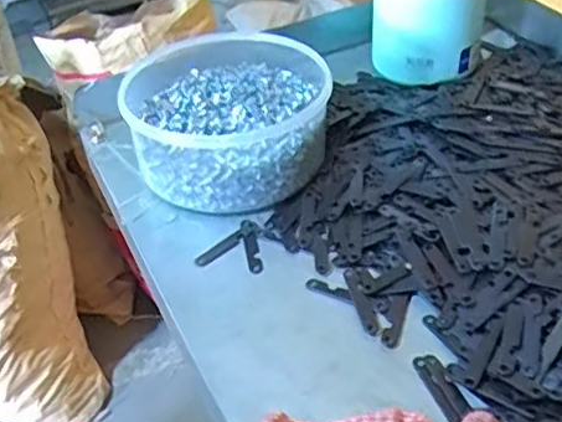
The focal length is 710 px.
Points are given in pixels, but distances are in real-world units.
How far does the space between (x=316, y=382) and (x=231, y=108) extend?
223 mm

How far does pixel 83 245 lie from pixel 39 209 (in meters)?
0.332

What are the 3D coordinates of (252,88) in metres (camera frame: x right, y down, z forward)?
(-0.022, -0.092, 0.536)

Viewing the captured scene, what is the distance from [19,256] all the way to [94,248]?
340 mm

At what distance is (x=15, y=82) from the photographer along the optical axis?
127.8cm

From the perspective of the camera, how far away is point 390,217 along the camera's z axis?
18.48 inches

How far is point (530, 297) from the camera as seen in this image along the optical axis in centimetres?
39.5

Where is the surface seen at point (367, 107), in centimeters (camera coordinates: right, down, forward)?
(7.0, -8.4, 57.8)

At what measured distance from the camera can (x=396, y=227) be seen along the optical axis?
1.506 ft

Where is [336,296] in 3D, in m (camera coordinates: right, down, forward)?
(0.033, 0.051, 0.428)

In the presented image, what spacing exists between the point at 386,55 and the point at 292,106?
5.39 inches

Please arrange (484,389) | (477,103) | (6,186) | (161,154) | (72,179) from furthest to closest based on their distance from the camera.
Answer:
(72,179) > (6,186) > (477,103) > (161,154) > (484,389)

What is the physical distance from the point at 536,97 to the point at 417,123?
0.093m

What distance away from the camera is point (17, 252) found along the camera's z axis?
47.31 inches

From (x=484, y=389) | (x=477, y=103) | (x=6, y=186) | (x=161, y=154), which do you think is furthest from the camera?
(x=6, y=186)

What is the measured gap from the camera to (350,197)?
0.490 m

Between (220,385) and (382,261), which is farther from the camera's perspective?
(382,261)

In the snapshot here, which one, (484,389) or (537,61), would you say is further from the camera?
(537,61)

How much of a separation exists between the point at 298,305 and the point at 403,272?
0.219 feet

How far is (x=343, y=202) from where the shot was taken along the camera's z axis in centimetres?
48.8

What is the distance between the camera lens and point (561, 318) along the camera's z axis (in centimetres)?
37.8

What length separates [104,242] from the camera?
1547 mm

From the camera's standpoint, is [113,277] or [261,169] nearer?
[261,169]
